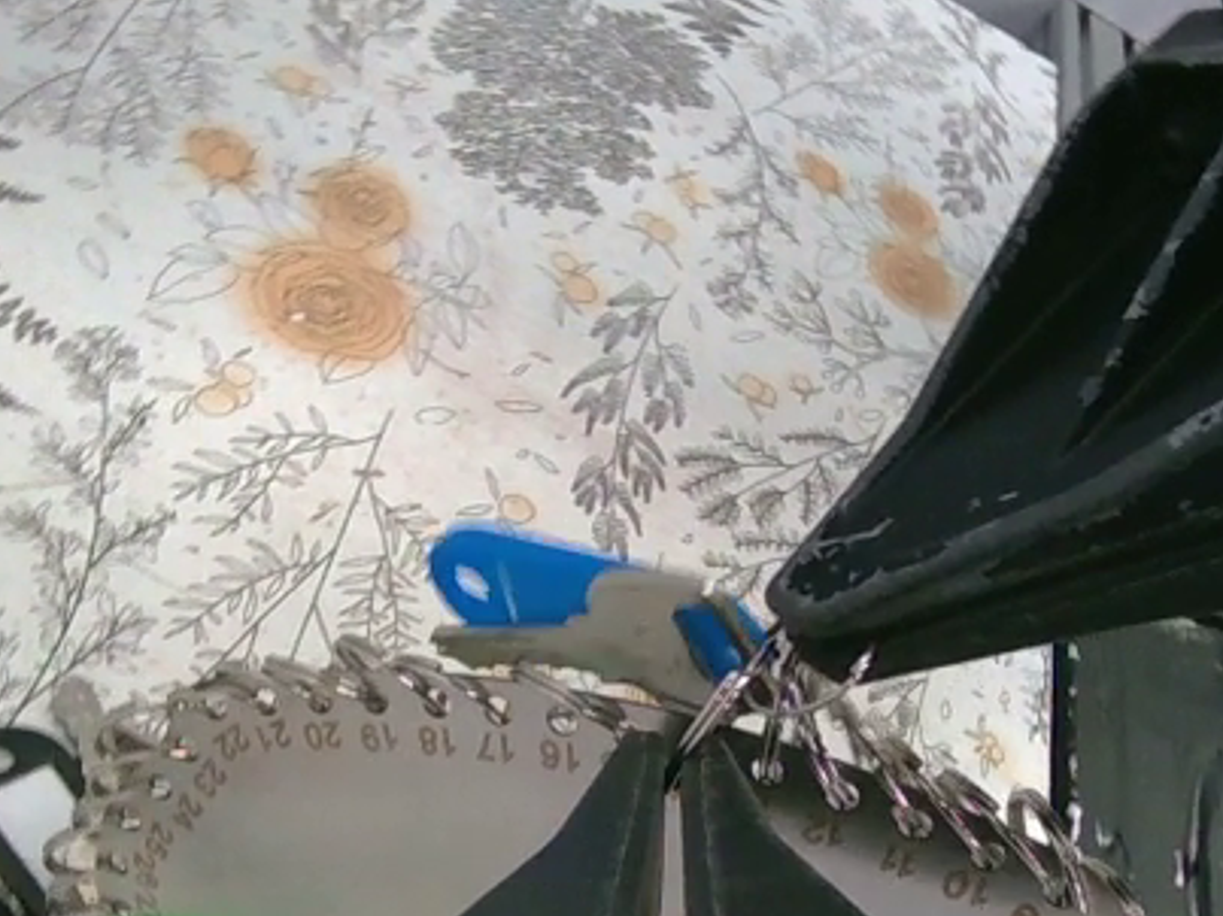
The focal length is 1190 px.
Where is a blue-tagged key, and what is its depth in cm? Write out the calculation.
Position in the image: (556, 605)
Edges: (582, 668), (604, 555)
Size in pixels = √((604 - 582)² + (668 - 555)²) = 115 px
Physical size ≈ 1.5 cm
Distance = focal length · physical size / size in pixels = 1190 · 1.5 / 115 = 15.5 cm
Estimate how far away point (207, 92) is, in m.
0.334
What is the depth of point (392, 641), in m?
0.269
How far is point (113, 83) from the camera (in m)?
0.321
